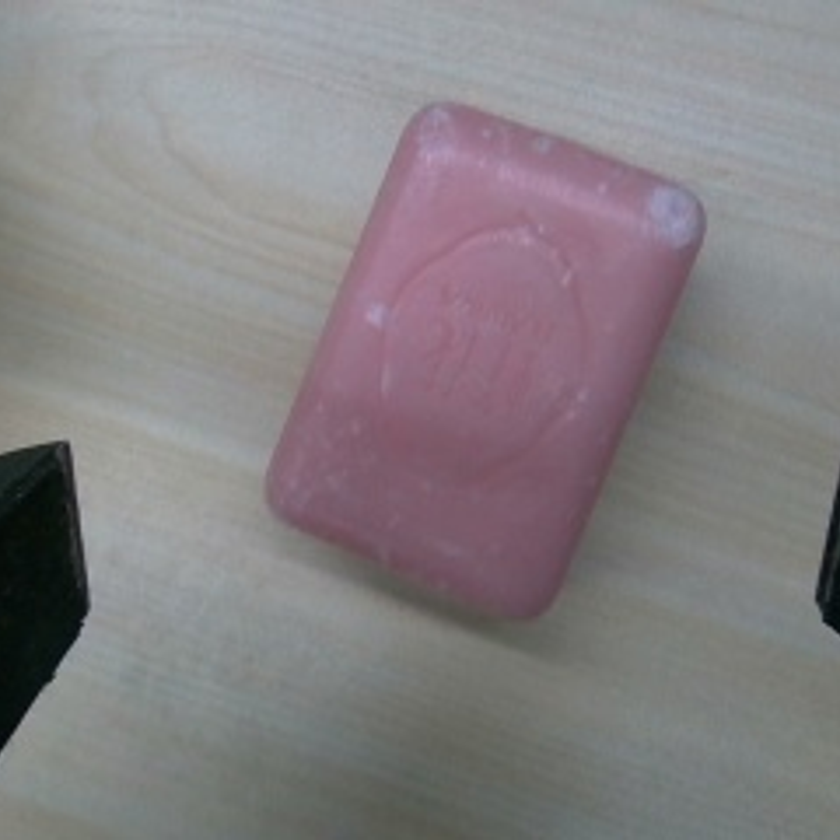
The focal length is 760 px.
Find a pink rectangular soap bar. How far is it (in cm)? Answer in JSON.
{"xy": [516, 278], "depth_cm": 11.9}
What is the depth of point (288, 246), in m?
0.154
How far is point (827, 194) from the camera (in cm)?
14.3
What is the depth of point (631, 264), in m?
0.116
